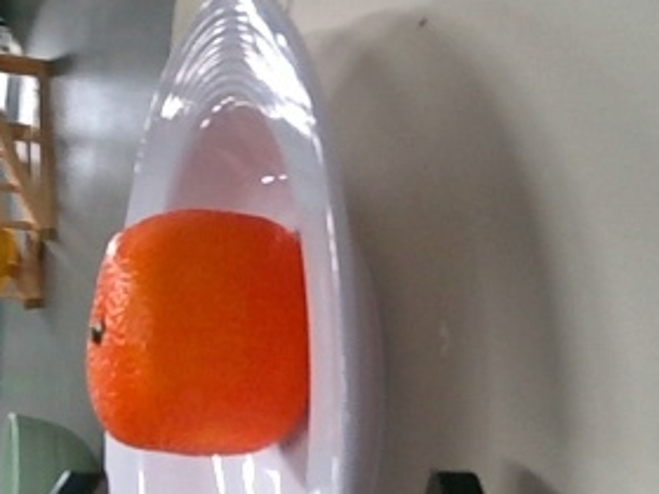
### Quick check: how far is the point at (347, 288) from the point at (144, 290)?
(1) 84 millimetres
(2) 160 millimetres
(1)

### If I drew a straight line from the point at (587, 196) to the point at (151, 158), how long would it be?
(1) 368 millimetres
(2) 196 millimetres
(2)

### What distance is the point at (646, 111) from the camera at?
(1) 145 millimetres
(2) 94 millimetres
(1)

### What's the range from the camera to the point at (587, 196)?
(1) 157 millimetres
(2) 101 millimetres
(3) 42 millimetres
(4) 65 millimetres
(1)

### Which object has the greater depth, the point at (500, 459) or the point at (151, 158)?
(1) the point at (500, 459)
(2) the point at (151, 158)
(2)

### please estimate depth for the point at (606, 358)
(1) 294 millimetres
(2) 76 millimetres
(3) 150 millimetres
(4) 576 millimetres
(3)

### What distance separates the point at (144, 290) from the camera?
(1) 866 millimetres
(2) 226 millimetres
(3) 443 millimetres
(2)

